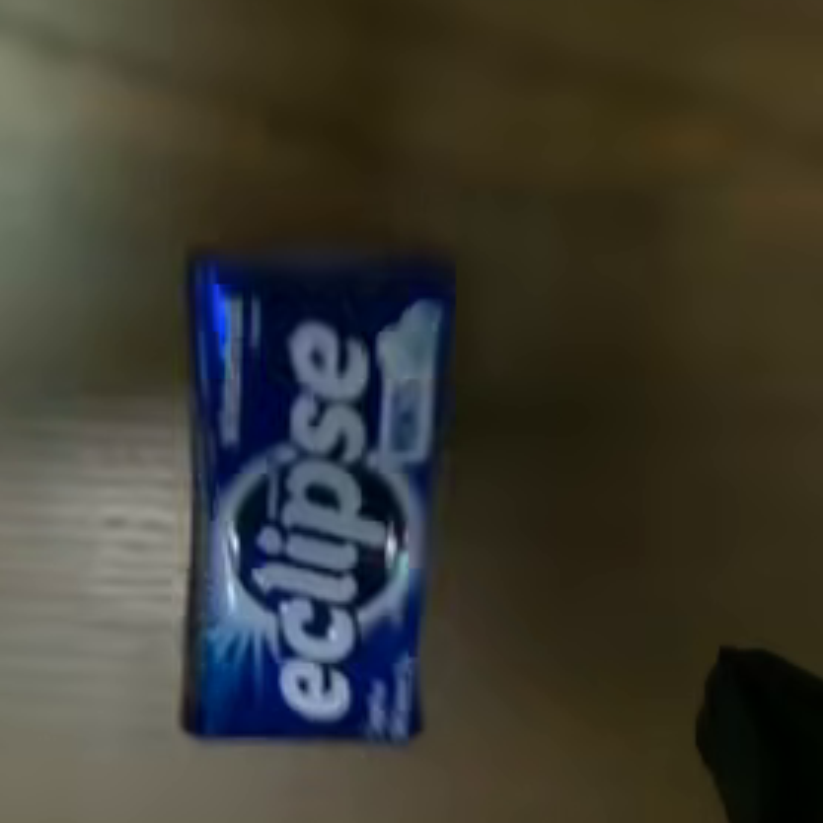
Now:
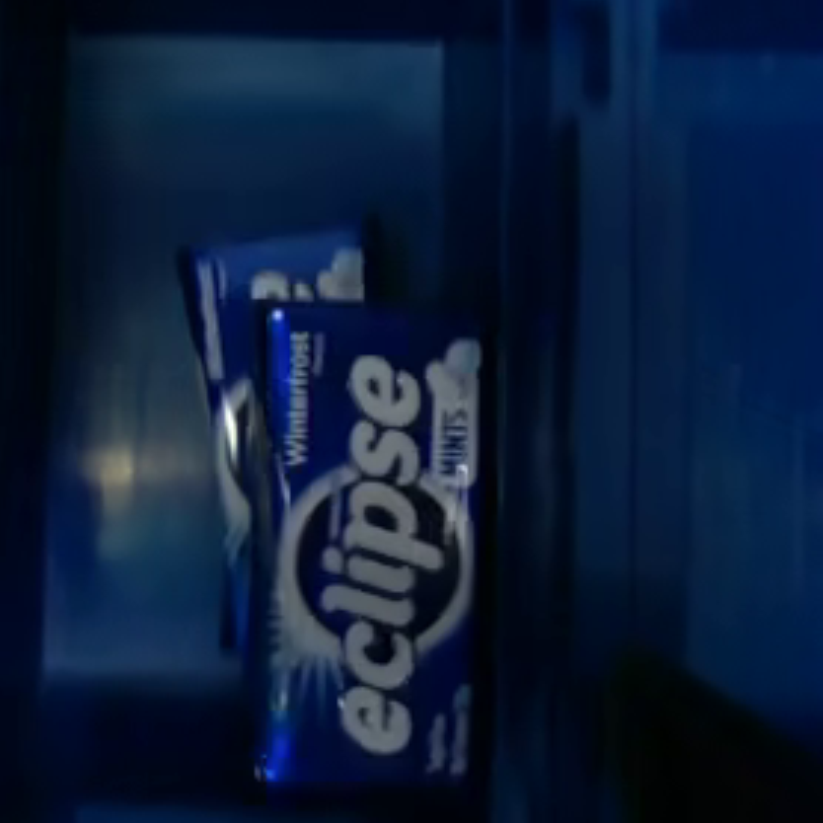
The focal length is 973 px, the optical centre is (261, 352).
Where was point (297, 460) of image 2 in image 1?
moved
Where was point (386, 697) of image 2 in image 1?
moved
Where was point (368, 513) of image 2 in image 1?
moved
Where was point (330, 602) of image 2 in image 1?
moved
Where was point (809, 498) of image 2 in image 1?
out of view
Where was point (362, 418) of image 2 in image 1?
moved
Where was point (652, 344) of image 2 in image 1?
moved
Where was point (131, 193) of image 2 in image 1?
out of view
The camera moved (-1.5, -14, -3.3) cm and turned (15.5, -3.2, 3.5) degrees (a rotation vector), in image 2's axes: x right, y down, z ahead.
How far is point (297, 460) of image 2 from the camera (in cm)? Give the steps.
Match in image 1: it moved, so can't triangulate
Depth by eye: about 15.4 cm
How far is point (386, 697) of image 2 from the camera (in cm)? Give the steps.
Match in image 1: it moved, so can't triangulate
Depth by eye: about 14.9 cm
